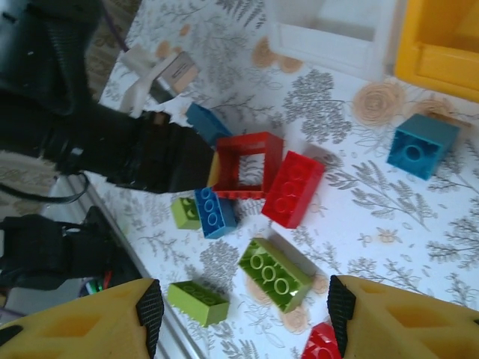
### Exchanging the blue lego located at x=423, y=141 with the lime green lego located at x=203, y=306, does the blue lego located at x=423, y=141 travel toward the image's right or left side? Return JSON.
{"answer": "left"}

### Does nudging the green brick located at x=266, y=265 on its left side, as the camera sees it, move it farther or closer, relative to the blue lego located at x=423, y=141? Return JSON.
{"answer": "closer"}

